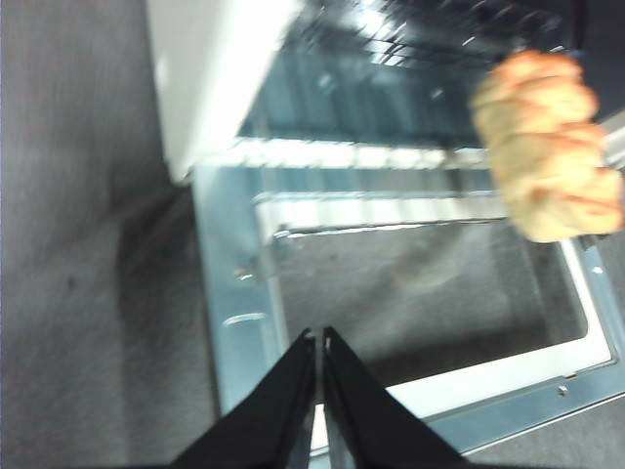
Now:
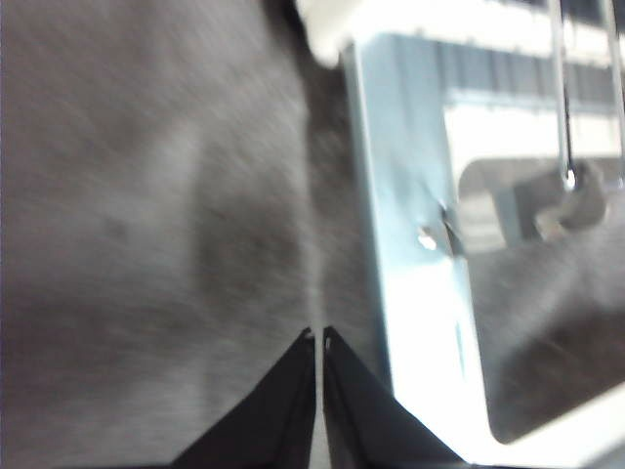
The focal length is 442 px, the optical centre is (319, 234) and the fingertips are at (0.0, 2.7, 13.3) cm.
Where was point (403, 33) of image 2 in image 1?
[230, 165]
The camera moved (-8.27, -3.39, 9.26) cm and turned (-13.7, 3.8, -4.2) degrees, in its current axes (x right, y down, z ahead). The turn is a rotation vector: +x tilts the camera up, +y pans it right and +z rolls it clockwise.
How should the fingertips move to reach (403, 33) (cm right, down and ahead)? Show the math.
In image 1: (230, 165)
Lens distortion: small
Corrected for the turn = (230, 165) rotated by (13.7, -3.8, 4.2) degrees = (201, 40)
Disparity in x = 201 - 403 = -202 px
Pixels from centre = 201 - 319 = -118 px
Depth = (focal length * move right - pixels from centre * move ahead) / disparity = (442 * (-8.27) - (-118) * 9.26) / (-202) = (-3655.34 - (-1092.68)) / (-202) = -2562.66 / (-202) = 12.7 cm
Right of the camera = (x - centre x) * depth / focal length = (403 - 319) * 12.7 / 442 = 2.4 cm
Down from the camera = (y - centre y) * depth / focal length = (33 - 234) * 12.7 / 442 = -5.8 cm
Offset = (right, down, depth) - fingertips = (2.4, -5.8, 12.7) - (0.0, 2.7, 13.3) = (2.4, -8.5, -0.6) cm
Between the fingers? no
